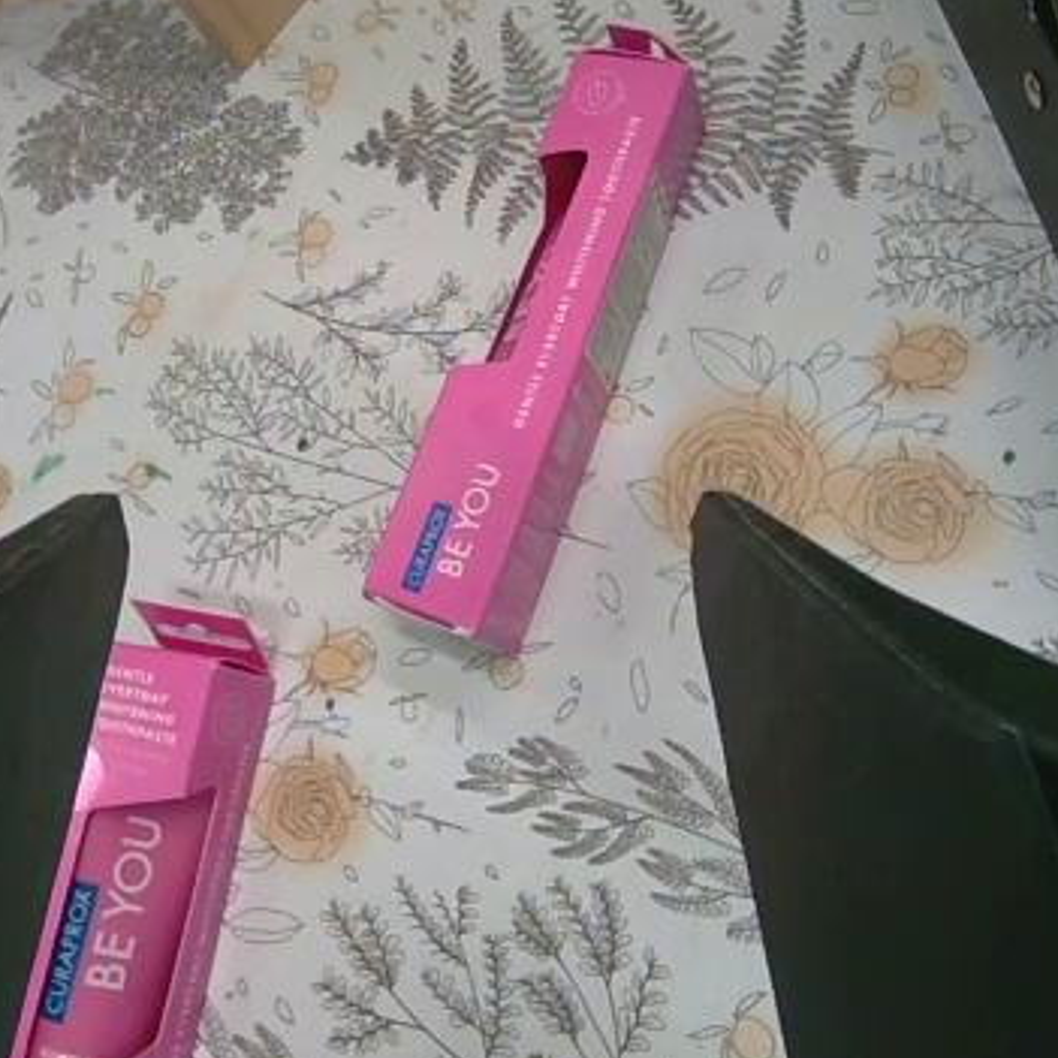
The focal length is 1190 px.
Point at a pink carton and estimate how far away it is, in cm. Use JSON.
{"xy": [495, 474], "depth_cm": 28.8}
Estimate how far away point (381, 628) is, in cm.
32.3
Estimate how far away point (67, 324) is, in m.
0.40
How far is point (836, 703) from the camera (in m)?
0.10
